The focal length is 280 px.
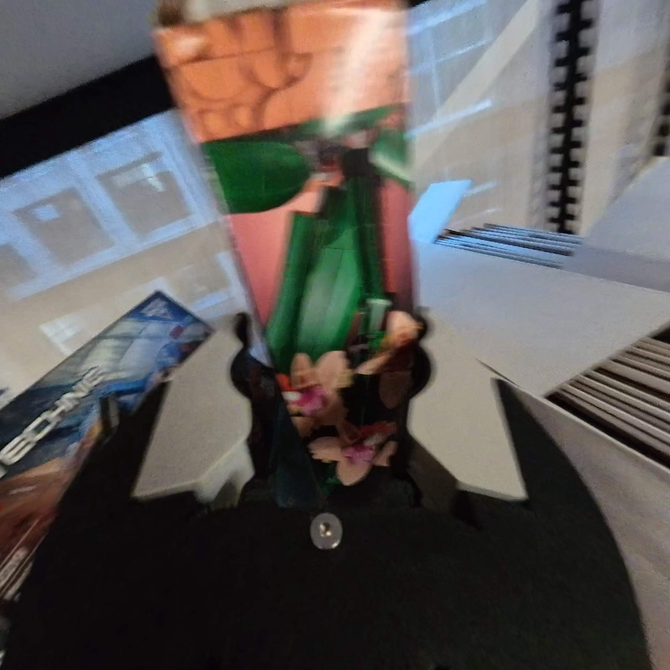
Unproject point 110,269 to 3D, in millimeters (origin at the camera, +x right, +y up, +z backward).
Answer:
(-406, 118, -508)

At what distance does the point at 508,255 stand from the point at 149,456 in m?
0.32

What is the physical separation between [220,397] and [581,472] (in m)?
0.12

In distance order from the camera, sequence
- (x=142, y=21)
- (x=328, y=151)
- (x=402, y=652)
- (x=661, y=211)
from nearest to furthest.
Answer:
(x=402, y=652)
(x=328, y=151)
(x=661, y=211)
(x=142, y=21)

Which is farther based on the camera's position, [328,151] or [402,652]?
[328,151]

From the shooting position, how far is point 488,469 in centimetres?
6.4

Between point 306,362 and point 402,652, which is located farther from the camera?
point 306,362

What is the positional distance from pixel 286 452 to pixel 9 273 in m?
0.64

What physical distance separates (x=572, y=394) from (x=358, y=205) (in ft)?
0.45

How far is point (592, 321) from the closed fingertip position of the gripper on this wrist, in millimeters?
146

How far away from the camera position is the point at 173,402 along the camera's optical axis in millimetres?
81

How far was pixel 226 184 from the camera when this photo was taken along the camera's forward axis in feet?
0.27

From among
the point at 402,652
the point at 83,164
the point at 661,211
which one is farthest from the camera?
the point at 83,164

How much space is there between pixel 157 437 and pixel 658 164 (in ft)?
1.12

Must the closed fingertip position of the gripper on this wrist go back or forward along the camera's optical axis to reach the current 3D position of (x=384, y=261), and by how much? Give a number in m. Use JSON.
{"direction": "back", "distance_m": 0.054}

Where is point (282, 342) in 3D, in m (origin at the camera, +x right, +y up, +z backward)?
(-0.020, -0.003, -0.107)

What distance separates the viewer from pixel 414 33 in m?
0.40

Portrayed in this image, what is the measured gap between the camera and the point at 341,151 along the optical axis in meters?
0.08

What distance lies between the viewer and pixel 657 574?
3.28 inches

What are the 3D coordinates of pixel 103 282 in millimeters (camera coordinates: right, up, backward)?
(-425, 96, -516)

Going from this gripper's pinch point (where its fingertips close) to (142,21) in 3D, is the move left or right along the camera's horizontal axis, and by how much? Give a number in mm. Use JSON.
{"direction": "left", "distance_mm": 207}

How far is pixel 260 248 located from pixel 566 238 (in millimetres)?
320

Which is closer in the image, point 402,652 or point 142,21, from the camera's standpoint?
point 402,652

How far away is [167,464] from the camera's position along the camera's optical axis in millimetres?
65

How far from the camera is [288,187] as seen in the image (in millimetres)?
85

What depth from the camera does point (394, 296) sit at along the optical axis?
105 mm

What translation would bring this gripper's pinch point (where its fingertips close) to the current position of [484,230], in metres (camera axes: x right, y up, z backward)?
(0.196, 0.123, -0.216)
